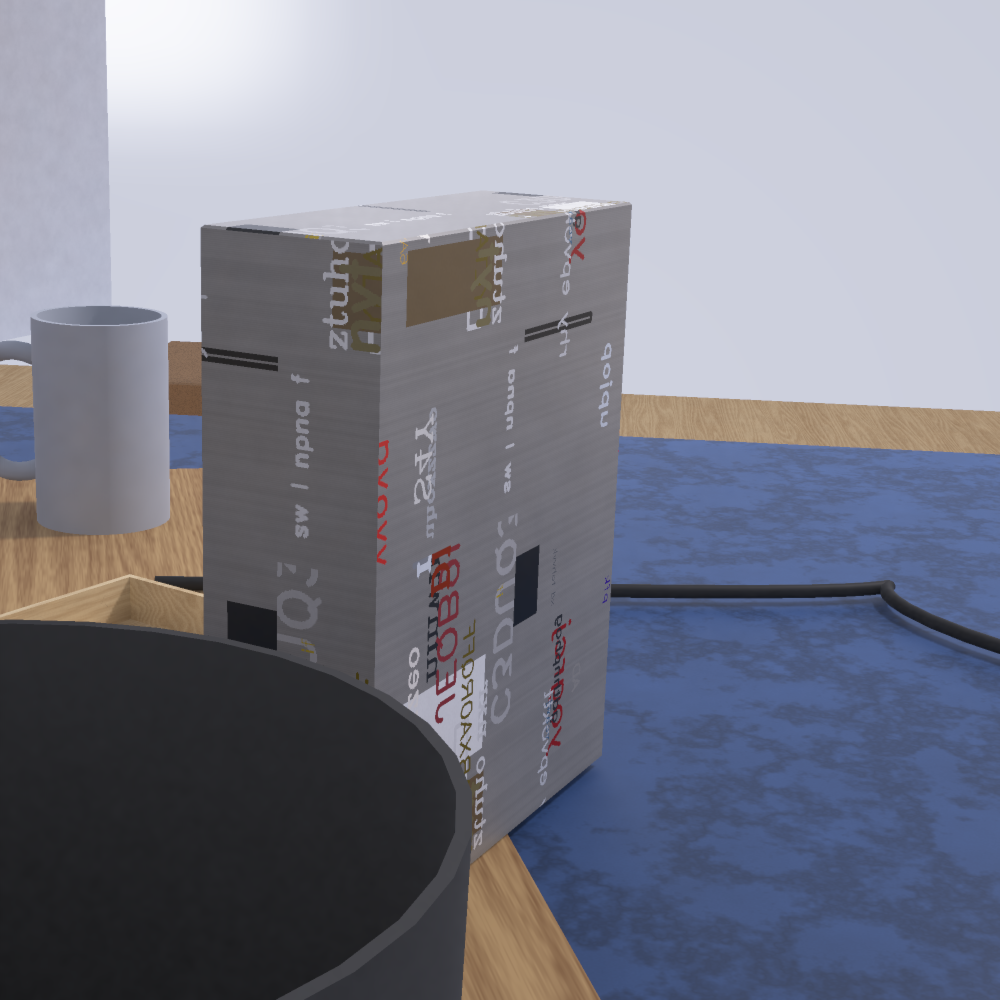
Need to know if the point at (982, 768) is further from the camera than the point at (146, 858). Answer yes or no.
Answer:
yes
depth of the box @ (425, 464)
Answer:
approximately 48.3 centimetres
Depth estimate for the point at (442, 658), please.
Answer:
approximately 51.0 centimetres
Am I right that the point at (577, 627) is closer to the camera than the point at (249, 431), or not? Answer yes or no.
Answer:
no
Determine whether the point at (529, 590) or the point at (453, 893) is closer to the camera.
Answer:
the point at (453, 893)
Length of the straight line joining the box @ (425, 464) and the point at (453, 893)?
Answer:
approximately 20.3 centimetres
